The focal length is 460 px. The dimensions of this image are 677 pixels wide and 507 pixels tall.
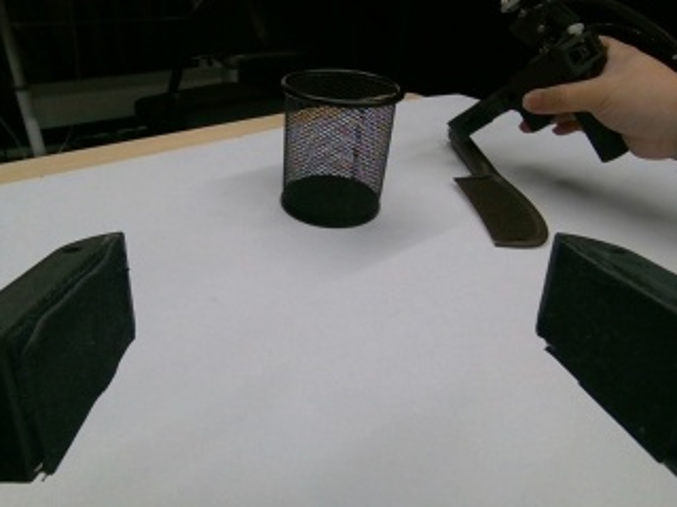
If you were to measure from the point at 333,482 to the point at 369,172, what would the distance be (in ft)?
0.72

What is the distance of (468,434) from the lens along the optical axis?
0.22 m

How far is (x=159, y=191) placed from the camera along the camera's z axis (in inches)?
15.14

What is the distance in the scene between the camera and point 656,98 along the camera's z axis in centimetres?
36.7

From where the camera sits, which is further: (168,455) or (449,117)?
(449,117)

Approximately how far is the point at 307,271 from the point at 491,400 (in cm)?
13.8

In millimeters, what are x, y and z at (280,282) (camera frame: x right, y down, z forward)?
(-39, 19, 299)

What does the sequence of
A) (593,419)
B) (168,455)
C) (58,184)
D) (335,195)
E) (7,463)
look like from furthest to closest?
1. (58,184)
2. (335,195)
3. (593,419)
4. (168,455)
5. (7,463)

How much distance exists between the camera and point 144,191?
382 millimetres

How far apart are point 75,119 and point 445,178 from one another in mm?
1530

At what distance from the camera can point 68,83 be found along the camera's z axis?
1.50 metres

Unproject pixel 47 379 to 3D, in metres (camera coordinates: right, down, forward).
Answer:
(-0.043, 0.018, 0.064)

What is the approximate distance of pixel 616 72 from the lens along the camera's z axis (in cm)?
38.1

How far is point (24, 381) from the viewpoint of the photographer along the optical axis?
0.194 ft

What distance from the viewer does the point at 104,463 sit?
0.18 m

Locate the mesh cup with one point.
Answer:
(339, 142)

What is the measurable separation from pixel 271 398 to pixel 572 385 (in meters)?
0.16

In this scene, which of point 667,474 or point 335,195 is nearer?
point 667,474
